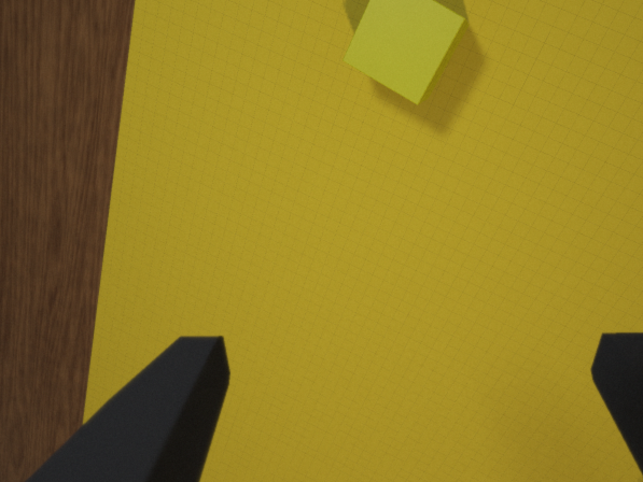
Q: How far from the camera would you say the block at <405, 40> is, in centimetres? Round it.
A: 29 cm
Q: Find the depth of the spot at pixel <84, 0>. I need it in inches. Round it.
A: 47 in
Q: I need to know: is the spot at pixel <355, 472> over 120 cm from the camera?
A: Nope
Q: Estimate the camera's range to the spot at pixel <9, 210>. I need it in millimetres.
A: 1565 mm
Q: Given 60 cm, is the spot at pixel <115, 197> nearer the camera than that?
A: Yep
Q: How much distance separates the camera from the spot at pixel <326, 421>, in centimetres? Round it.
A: 51 cm
